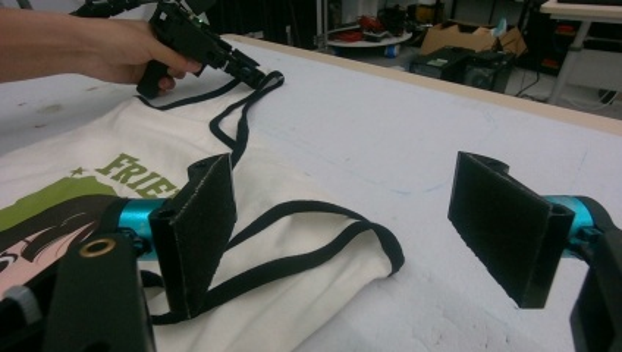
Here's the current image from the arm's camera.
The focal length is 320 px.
The 3D distance between point (x=147, y=248) and point (x=189, y=238) comes to 10 mm.
Going straight from point (x=555, y=38) to point (x=464, y=197) covers 2745 mm.
Out of point (x=555, y=38) and point (x=464, y=197), the one further from the camera is point (x=555, y=38).
The distance from the camera to point (x=147, y=248) is 73 mm.
Between point (x=390, y=192) and point (x=189, y=238), the one that comes first in depth is point (x=189, y=238).
